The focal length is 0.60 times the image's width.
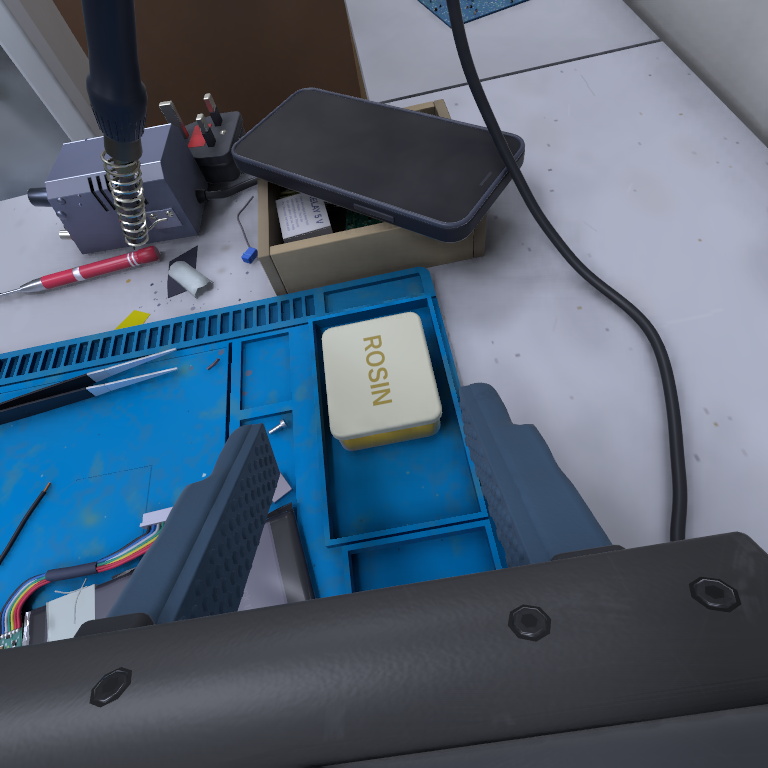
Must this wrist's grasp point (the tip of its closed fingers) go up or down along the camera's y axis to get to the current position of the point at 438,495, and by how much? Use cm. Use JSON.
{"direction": "down", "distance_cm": 2.8}

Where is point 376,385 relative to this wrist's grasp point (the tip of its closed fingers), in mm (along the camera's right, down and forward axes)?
(3, -15, 39)

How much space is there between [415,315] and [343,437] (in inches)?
2.46

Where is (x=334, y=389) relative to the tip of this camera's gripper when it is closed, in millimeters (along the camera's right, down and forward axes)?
(-14, -13, 41)

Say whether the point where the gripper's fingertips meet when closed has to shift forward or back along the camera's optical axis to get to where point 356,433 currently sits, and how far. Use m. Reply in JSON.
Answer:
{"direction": "forward", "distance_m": 0.030}

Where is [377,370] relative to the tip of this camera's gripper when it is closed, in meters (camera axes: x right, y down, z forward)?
(0.003, -0.021, 0.042)

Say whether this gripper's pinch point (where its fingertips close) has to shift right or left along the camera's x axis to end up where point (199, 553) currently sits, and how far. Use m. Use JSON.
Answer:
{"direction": "left", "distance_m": 0.032}

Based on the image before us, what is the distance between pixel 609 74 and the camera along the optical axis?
0.31 metres

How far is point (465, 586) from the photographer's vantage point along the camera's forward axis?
61 mm

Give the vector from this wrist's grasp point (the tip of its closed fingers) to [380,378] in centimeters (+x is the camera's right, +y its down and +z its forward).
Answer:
(0.4, -1.7, 4.0)

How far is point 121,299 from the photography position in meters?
0.27

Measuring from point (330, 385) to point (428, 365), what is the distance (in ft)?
0.13

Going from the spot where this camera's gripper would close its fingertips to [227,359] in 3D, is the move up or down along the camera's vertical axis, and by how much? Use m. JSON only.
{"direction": "up", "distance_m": 0.027}

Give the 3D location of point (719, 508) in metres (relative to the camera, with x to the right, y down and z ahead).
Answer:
(0.119, 0.044, 0.169)

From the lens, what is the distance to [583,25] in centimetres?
34.9

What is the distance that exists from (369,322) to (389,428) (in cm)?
5.2

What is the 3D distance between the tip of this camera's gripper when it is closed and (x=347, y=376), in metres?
0.05

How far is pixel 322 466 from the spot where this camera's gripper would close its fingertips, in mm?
46

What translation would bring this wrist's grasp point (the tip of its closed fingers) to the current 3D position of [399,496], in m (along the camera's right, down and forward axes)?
(0.012, 0.029, 0.034)

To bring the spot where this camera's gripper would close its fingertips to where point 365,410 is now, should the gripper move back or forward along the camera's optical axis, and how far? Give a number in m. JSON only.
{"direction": "forward", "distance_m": 0.034}
